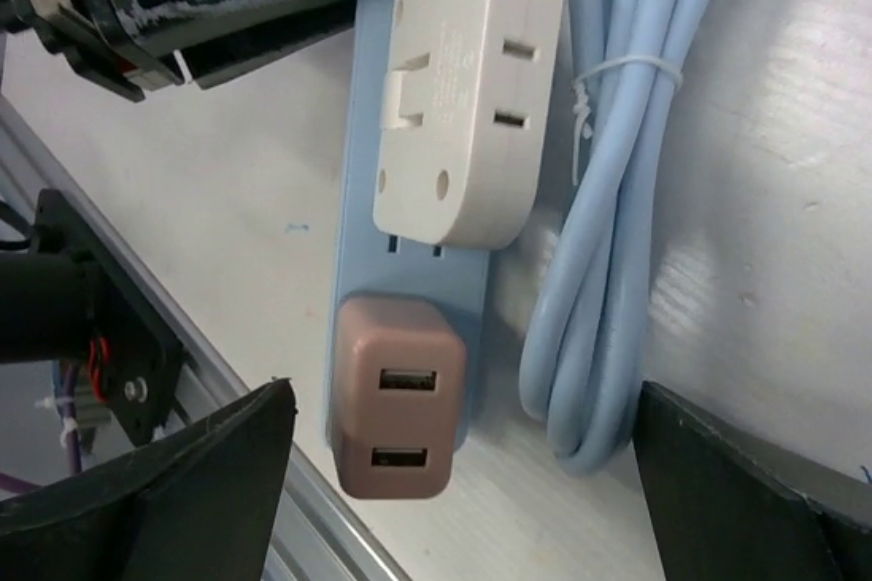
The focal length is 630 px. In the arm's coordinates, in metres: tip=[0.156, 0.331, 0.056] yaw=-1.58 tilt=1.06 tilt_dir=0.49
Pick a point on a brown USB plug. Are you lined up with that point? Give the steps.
Brown USB plug: at (399, 356)
Going straight down, the gripper lands at: (461, 397)
Error right in the image ≈ -0.001 m
Error up in the image ≈ 0.011 m
Image right, in the arm's axes = (cos(yaw), sin(yaw)) = (cos(-1.58), sin(-1.58)) = (-0.009, -1.000)
Image up, in the arm's axes = (-sin(yaw), cos(yaw)) = (1.000, -0.009)
Move = error right × image right + error up × image up = -0.001 × (-0.009, -1.000) + 0.011 × (1.000, -0.009) = (0.011, 0.001) m
New position = tip + move = (0.156, 0.331) + (0.011, 0.001) = (0.167, 0.332) m
Distance to move = √(0.011² + 0.001²) = 0.011 m
Lined up (within 0.02 m)? 0.011 < 0.02, so yes
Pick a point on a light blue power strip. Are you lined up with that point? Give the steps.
Light blue power strip: at (378, 264)
Going straight down, the gripper lands at: (461, 397)
Error right in the image ≈ -0.027 m
Error up in the image ≈ 0.034 m
Image right, in the arm's axes = (cos(yaw), sin(yaw)) = (cos(-1.58), sin(-1.58)) = (-0.009, -1.000)
Image up, in the arm's axes = (-sin(yaw), cos(yaw)) = (1.000, -0.009)
Move = error right × image right + error up × image up = -0.027 × (-0.009, -1.000) + 0.034 × (1.000, -0.009) = (0.034, 0.027) m
New position = tip + move = (0.156, 0.331) + (0.034, 0.027) = (0.190, 0.358) m
Distance to move = √(0.034² + 0.027²) = 0.043 m
Lined up (within 0.02 m)? 0.043 ≥ 0.02, so no
